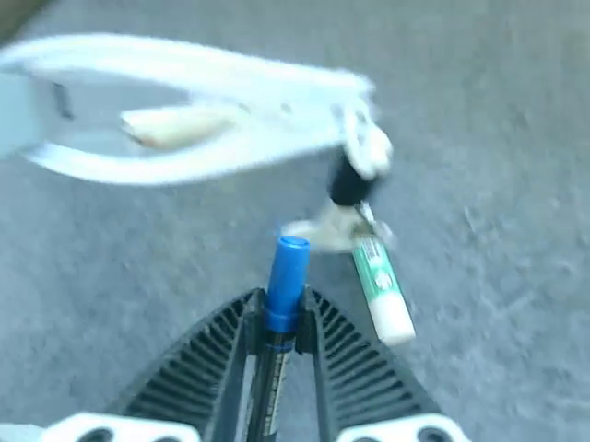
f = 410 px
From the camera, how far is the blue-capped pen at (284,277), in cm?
It's about 12.3 centimetres away.
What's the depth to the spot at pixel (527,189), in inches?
It's 9.9 inches away.
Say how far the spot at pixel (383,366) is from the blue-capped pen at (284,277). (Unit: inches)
Around 1.6 inches.
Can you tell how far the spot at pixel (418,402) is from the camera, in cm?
It's about 8.4 centimetres away.
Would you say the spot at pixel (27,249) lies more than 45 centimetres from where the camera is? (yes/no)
No.
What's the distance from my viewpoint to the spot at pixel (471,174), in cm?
Depth: 26.5 centimetres.
